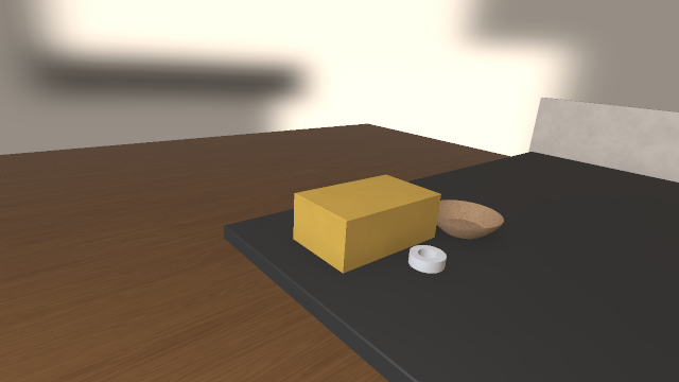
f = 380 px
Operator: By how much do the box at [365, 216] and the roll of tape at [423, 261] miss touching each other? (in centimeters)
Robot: 2.4
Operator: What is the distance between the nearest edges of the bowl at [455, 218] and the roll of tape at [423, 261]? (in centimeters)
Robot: 7.5
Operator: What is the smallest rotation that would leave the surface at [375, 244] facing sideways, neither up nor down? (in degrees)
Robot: 0
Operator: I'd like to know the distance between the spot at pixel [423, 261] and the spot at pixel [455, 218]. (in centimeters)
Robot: 24.3
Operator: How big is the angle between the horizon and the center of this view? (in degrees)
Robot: 19
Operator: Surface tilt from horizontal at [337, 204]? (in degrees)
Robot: 0
